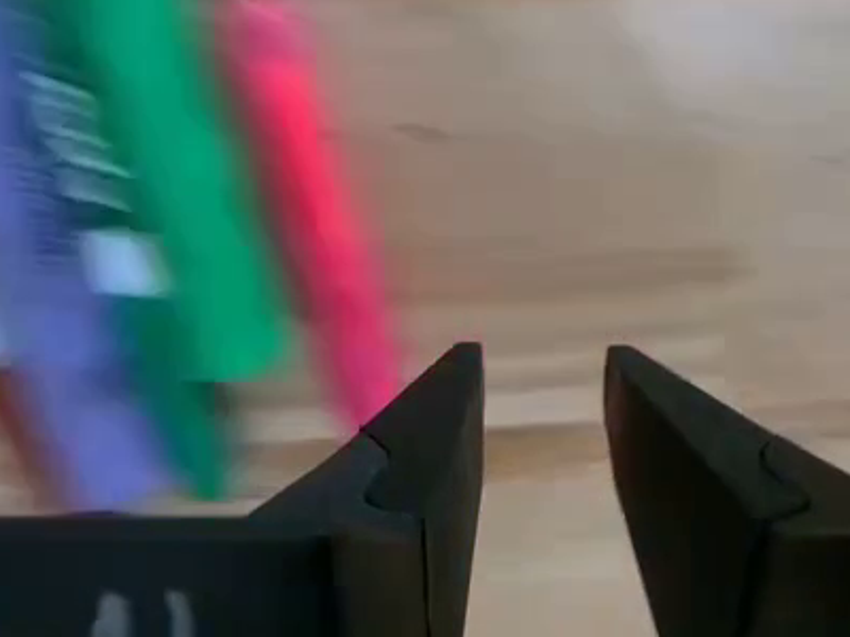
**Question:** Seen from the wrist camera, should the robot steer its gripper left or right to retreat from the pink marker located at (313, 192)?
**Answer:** right

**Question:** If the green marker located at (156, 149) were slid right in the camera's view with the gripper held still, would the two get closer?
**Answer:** yes

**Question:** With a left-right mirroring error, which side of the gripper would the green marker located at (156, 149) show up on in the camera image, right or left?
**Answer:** right

